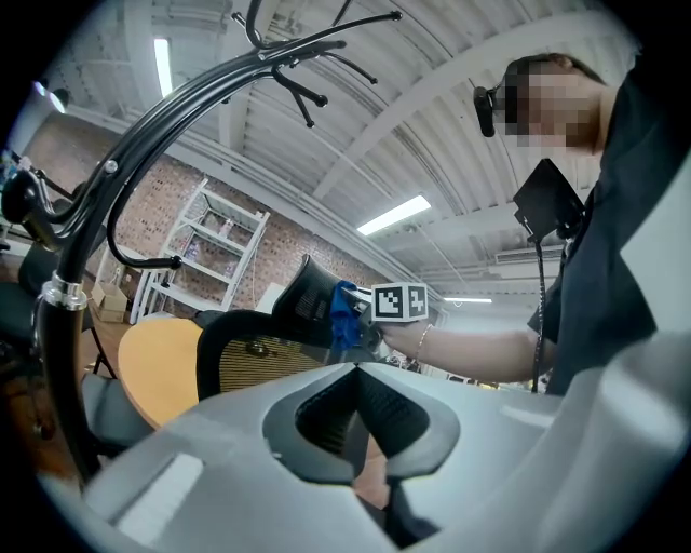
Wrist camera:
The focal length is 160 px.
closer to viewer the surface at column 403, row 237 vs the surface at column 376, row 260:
surface at column 403, row 237
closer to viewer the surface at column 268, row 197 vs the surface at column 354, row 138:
surface at column 354, row 138
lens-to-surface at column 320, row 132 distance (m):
1.56
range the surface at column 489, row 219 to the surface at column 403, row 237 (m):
1.48
